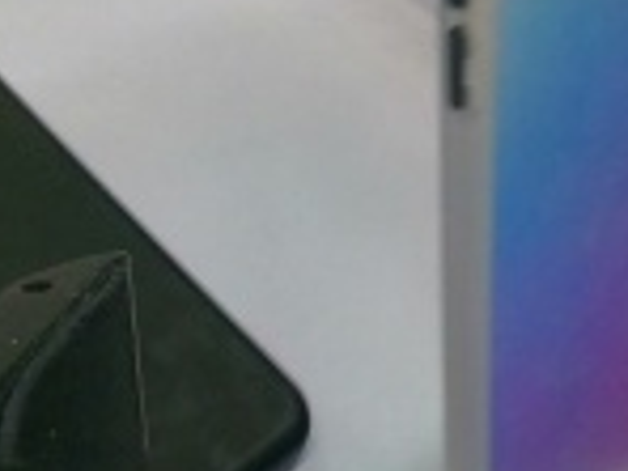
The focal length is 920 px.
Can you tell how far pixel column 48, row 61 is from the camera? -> 27.3 cm
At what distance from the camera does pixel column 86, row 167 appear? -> 24.0 cm
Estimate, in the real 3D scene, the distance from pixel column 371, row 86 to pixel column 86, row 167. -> 10.8 cm
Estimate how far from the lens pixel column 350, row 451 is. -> 22.0 cm
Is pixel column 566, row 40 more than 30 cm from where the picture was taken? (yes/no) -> no
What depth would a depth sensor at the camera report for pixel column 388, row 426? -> 22.7 cm
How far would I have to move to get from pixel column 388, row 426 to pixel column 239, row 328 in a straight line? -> 4.4 cm
